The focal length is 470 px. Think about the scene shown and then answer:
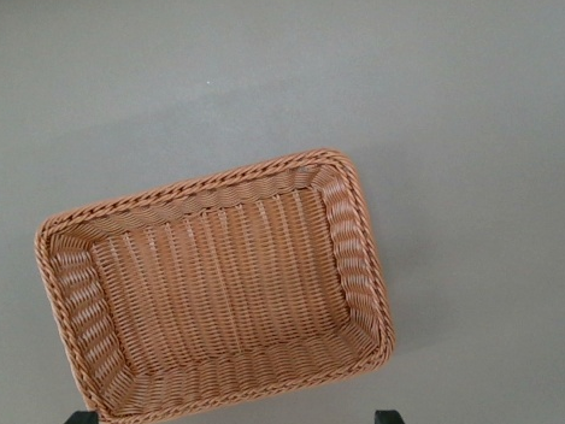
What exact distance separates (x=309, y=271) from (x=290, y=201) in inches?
3.31

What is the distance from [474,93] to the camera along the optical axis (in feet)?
1.778

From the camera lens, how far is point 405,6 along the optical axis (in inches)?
20.96

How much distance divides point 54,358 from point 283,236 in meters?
0.313

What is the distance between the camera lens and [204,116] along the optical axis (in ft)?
1.742

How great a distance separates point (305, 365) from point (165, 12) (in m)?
0.419

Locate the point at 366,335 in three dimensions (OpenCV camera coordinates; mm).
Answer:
(94, 139, 517)

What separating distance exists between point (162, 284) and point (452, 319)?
348 mm

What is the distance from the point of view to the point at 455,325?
1.834 feet

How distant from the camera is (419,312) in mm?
556

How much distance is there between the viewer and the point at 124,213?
48.5 centimetres

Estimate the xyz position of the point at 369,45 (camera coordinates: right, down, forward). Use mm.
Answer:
(96, -184, 533)

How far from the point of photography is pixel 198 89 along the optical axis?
52.9 cm

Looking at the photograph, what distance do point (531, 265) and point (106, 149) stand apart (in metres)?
0.515

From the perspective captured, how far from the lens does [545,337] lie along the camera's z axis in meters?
0.564

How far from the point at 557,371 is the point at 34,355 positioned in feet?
2.096

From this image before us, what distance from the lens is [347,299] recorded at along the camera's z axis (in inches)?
21.33

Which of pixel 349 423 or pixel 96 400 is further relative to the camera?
pixel 349 423

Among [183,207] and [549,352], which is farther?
[549,352]

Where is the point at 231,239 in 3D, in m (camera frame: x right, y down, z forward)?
(-0.058, 0.032, 0.536)
